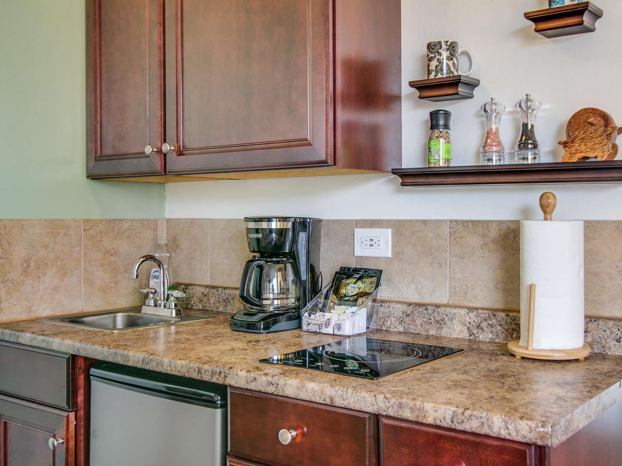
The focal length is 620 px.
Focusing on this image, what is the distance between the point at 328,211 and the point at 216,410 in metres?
0.87

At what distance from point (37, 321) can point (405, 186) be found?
1308mm

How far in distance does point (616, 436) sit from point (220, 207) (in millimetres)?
1566

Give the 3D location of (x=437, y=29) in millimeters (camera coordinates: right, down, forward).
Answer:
(377, -607, 1843)

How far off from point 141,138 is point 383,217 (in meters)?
0.86

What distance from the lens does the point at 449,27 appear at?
1.82 metres

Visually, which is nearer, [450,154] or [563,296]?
[563,296]

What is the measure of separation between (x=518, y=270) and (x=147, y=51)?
4.51 ft

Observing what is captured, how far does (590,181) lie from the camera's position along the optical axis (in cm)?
148

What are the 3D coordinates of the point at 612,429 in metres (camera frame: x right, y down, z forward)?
(0.64, 0.42, 1.30)

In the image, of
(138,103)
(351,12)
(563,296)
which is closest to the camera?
(563,296)

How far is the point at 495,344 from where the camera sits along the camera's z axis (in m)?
1.69

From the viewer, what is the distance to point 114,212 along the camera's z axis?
7.84 feet

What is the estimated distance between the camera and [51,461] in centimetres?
183

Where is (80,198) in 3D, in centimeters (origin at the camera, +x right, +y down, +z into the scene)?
(-84, -13, 227)

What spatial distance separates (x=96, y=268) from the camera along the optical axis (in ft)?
7.60

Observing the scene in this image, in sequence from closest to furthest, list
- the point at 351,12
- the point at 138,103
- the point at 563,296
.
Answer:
the point at 563,296
the point at 351,12
the point at 138,103

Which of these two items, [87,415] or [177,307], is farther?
[177,307]

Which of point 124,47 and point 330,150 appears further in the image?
point 124,47

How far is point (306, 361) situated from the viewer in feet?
4.83

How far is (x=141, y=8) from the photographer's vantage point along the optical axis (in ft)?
6.83

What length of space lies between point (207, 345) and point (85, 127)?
1062 mm

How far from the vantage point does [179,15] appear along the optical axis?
198 centimetres
